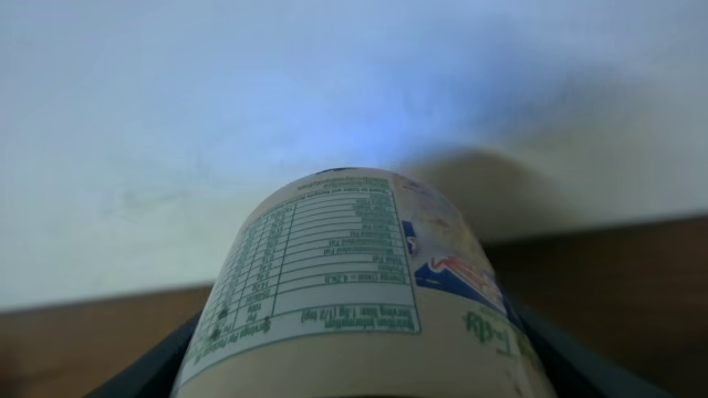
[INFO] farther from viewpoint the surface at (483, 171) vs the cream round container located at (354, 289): The surface at (483, 171).
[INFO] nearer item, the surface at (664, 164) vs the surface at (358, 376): The surface at (358, 376).
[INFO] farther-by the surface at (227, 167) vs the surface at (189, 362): 6.6 inches.
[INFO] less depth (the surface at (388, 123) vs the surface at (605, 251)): The surface at (388, 123).
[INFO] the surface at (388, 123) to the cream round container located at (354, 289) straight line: 6.1 inches.
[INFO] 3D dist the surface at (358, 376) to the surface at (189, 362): 1.3 inches.
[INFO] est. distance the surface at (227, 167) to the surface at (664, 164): 10.7 inches.
